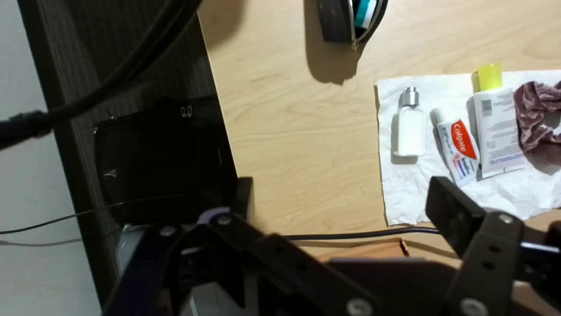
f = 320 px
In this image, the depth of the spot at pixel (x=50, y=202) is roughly 1.04 metres.
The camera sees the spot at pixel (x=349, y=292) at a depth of 0.07 metres.
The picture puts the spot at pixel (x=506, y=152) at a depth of 0.37 metres.
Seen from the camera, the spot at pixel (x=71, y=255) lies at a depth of 1.07 metres.
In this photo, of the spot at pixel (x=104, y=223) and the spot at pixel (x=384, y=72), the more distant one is the spot at pixel (x=104, y=223).
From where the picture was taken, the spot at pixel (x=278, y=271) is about 0.08 metres away.
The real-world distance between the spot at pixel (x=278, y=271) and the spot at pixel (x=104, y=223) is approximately 1.32 metres.
